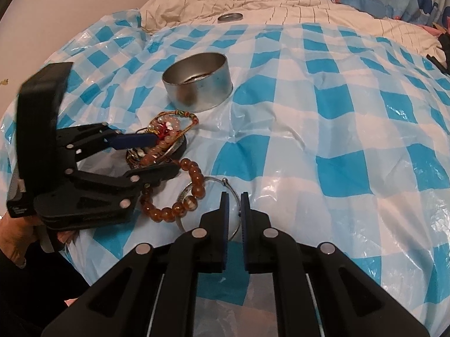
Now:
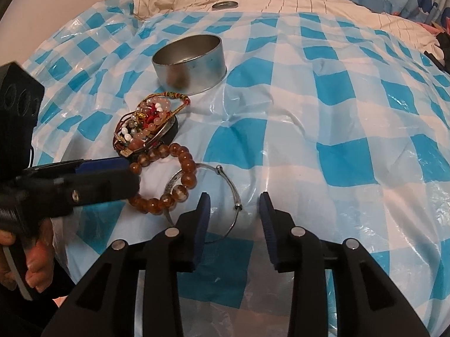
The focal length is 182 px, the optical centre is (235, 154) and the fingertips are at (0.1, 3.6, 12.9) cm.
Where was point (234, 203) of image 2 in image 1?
[238, 211]
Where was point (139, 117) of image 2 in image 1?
[151, 134]
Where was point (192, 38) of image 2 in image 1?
[199, 56]
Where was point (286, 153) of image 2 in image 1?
[286, 167]
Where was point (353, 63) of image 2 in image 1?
[354, 75]
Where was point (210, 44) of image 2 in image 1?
[217, 62]
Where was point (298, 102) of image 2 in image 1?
[299, 118]
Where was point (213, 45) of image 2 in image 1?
[219, 64]
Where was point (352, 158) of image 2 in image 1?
[349, 170]
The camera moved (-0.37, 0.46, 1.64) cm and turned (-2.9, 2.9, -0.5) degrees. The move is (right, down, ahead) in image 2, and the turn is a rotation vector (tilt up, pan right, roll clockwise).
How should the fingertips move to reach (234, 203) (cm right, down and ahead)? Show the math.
Same point in image 1: (238, 211)
Lens distortion: small
Corrected for the turn = (238, 211) rotated by (2.9, -2.9, 0.5) degrees = (228, 201)
Shift in x = 228 - 234 = -6 px, too small to triangulate
Depth by eye: about 12.6 cm
Right of the camera = (x - centre x) * depth / focal length = (234 - 235) * 12.6 / 182 = -0.1 cm
Down from the camera = (y - centre y) * depth / focal length = (203 - 154) * 12.6 / 182 = 3.4 cm
From the fingertips = (right, down, depth) - fingertips = (-0.1, 3.4, 12.6) - (0.1, 3.6, 12.9) = (-0.2, -0.2, -0.3) cm
Between the fingers? yes
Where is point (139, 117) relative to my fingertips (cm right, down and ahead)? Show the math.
Same point in image 1: (151, 134)
Lens distortion: too large to triangulate
Depth by eye: about 18.7 cm
Right of the camera: about -11.2 cm
Down from the camera: about -4.3 cm
From the fingertips = (right, down, depth) - fingertips = (-11.2, -4.3, 18.7) - (0.1, 3.6, 12.9) = (-11.3, -7.9, 5.8) cm
Between the fingers? no
